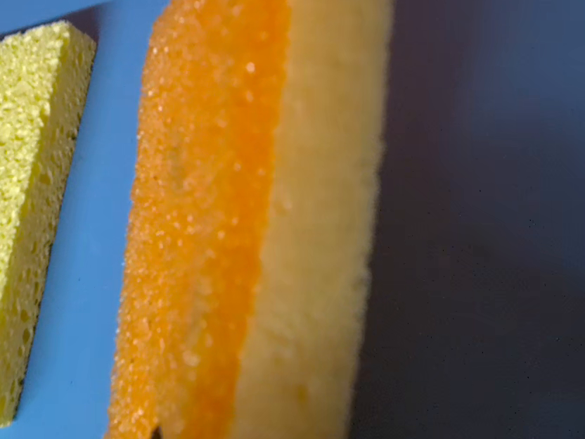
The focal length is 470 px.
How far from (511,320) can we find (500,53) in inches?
2.03

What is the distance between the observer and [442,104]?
0.362ft

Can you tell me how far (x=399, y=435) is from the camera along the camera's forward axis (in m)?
0.096

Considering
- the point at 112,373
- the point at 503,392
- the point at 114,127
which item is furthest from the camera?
the point at 114,127

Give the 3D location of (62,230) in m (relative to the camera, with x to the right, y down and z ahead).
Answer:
(-0.073, 0.003, 0.140)

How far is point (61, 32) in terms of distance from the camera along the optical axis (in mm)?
143

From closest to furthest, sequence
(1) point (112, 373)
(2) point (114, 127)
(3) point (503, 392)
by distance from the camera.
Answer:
(3) point (503, 392)
(1) point (112, 373)
(2) point (114, 127)

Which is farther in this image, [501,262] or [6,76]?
[6,76]

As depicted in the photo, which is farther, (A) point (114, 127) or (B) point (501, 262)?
(A) point (114, 127)

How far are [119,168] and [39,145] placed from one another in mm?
26

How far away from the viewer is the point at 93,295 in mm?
130

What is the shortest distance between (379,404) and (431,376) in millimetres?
11

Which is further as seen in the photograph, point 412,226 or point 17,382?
point 17,382

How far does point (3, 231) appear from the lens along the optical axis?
0.128 metres

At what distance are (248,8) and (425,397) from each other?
7.3 centimetres

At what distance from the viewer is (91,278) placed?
13.2 cm

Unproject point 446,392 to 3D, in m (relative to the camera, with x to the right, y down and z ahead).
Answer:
(0.026, 0.029, 0.096)

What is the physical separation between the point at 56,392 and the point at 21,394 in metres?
0.015

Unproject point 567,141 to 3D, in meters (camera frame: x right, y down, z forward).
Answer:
(0.050, -0.014, 0.102)

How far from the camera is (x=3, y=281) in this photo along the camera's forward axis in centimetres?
12.4

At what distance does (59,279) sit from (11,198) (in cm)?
2.7

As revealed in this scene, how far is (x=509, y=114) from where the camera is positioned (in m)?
0.106

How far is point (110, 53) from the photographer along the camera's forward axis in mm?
153
